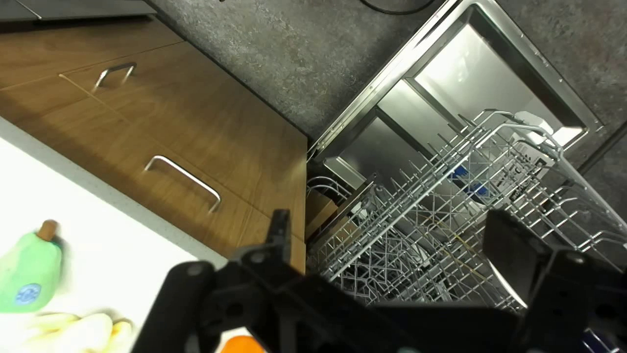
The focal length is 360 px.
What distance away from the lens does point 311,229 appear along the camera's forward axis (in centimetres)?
91.0

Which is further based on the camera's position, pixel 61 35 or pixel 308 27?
pixel 308 27

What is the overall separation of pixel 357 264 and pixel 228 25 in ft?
3.000

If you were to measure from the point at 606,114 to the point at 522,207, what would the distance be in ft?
2.841

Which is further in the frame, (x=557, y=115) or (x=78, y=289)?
(x=557, y=115)

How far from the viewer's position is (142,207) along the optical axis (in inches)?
16.65

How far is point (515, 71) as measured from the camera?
3.239 ft

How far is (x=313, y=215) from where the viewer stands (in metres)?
0.955

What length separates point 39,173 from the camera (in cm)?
37.6

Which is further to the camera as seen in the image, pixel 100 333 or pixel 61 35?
pixel 61 35

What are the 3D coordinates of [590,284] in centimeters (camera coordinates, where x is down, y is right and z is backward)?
(3.0, 7.8, -10.2)

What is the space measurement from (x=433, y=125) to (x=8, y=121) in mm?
969

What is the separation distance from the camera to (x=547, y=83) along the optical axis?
0.969 meters

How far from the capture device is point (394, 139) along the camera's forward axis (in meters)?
1.089

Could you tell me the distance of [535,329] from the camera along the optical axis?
0.252ft

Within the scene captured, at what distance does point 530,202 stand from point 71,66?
85.4 cm

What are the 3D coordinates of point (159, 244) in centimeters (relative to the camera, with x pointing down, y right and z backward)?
(7.7, -17.7, -40.9)

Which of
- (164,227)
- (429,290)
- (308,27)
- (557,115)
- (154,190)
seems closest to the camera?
(164,227)

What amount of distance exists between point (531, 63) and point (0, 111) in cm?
109.8

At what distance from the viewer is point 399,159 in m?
1.116

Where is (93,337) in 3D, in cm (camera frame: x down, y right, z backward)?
(19.1, -26.5, -43.0)

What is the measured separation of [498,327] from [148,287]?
1.418ft

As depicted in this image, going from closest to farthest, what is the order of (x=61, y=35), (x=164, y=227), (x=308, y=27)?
(x=164, y=227) < (x=61, y=35) < (x=308, y=27)
